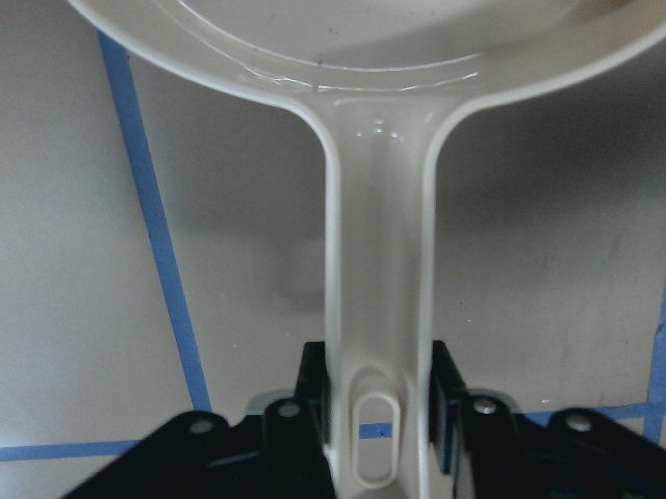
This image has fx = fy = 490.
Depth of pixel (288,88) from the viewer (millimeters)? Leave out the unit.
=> 178
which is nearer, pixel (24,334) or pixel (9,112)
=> pixel (9,112)
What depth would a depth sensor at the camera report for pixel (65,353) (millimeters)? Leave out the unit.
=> 245
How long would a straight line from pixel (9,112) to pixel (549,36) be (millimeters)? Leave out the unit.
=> 220
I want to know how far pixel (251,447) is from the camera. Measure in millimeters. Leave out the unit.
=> 103
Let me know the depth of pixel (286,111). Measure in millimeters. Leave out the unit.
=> 202
